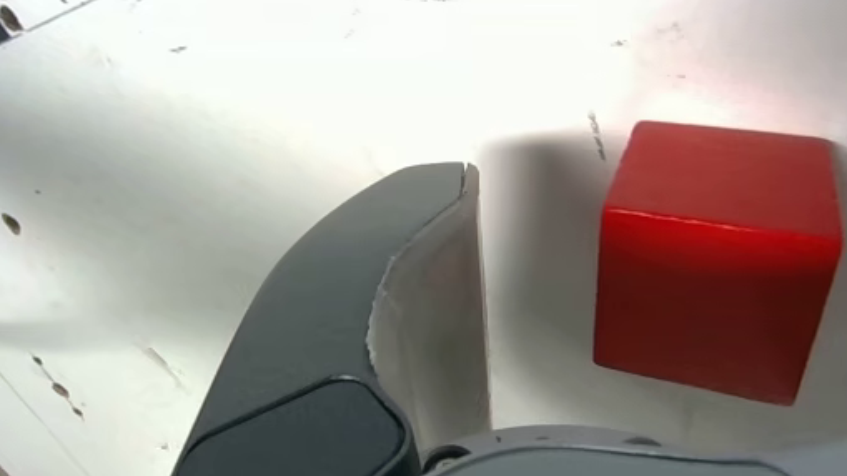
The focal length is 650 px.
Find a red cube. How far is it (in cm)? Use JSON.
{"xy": [721, 230], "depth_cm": 11.2}
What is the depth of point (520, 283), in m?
0.188
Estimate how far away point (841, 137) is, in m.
0.135
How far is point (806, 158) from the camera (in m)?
0.129
